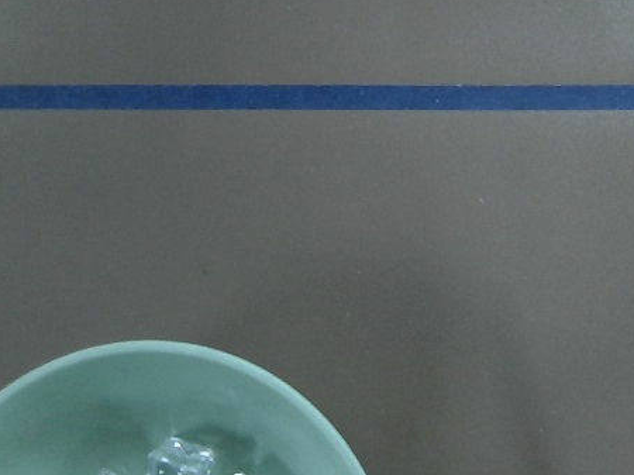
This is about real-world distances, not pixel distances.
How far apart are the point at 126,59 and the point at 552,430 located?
211 millimetres

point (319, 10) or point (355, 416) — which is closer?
point (355, 416)

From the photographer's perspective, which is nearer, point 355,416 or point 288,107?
point 355,416

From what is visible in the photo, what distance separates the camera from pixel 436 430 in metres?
0.223

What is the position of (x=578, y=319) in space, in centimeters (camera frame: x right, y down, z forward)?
(9.2, 2.9, 22.4)

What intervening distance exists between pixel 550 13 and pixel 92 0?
0.590 ft

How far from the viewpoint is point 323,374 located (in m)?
0.230

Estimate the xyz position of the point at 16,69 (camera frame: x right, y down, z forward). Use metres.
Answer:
(-0.118, -0.066, 0.265)

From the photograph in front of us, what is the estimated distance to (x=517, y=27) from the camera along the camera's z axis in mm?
247

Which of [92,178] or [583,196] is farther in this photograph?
[92,178]

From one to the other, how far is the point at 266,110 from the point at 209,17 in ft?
0.149

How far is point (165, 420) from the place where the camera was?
218 millimetres

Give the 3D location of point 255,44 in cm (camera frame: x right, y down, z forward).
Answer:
(-2.4, -7.5, 25.7)

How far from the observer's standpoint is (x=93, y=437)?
21.4cm

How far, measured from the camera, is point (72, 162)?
0.255m

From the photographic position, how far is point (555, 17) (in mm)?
246

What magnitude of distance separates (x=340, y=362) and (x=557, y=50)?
143 millimetres

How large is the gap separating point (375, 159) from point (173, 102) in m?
0.081

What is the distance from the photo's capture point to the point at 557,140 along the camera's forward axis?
0.776 feet

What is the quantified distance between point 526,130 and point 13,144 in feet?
0.640

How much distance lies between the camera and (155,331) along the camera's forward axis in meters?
0.240
